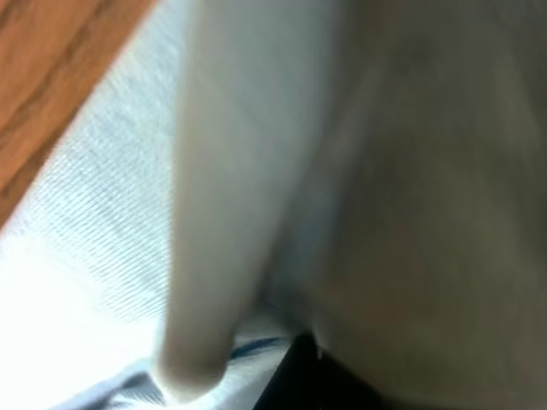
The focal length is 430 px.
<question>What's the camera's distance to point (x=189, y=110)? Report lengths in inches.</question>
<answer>Depth: 3.1 inches.</answer>
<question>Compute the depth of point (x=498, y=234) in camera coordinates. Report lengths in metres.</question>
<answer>The camera is 0.077 metres from point (x=498, y=234).</answer>
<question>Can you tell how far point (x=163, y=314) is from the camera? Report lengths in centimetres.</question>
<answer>The depth is 11.4 centimetres.</answer>
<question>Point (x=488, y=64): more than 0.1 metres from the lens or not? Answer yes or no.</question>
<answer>no</answer>
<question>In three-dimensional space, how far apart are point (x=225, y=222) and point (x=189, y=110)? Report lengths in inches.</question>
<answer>They're about 1.0 inches apart.</answer>
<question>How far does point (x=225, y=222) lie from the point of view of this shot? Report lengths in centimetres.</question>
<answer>It's roughly 9.3 centimetres from the lens.</answer>
